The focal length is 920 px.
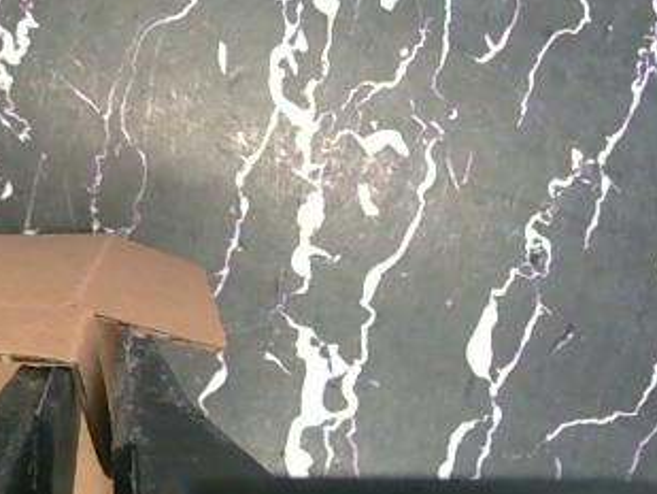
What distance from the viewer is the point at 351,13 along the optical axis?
31.8 cm

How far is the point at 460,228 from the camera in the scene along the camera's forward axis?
1.089 ft

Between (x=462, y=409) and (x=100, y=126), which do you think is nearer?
(x=100, y=126)

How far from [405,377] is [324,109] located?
3.82 inches

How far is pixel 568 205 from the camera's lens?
1.112ft

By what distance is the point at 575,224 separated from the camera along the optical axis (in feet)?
1.116

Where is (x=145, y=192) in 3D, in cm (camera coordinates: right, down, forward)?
(-6.2, -1.8, 30.8)

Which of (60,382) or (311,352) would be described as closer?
(60,382)

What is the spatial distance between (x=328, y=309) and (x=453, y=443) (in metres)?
0.065

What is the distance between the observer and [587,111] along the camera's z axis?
33.7 cm

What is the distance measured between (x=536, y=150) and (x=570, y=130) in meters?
0.013

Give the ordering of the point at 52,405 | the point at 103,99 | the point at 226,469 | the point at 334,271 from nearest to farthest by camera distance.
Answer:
the point at 226,469 → the point at 52,405 → the point at 103,99 → the point at 334,271

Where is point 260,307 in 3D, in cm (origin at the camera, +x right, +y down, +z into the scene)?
(-2.4, 2.1, 32.0)

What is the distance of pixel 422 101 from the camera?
1.068ft

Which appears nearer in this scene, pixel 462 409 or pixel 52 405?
pixel 52 405

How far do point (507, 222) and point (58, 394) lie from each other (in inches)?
9.54

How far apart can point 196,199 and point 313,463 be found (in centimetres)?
10.1

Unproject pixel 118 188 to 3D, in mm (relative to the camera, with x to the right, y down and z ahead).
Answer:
(-72, -20, 306)

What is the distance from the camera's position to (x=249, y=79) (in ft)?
1.026

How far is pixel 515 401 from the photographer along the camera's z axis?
34.1 centimetres

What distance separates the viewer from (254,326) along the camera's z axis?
320mm

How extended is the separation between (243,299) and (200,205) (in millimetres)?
35

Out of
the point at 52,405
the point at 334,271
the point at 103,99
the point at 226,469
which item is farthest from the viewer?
the point at 334,271
